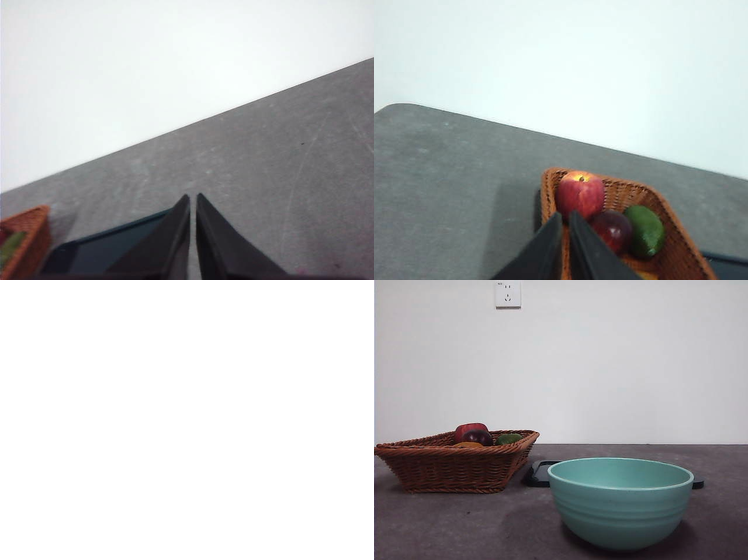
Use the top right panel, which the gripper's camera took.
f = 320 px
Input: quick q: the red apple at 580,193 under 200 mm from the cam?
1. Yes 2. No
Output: 2.
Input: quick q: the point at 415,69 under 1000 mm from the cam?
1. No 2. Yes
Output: 2.
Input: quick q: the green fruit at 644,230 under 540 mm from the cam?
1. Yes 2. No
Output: 1.
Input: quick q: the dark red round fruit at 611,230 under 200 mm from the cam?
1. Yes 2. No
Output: 2.
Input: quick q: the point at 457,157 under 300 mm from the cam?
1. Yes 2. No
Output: 2.
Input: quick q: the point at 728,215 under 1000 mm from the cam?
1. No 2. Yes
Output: 2.
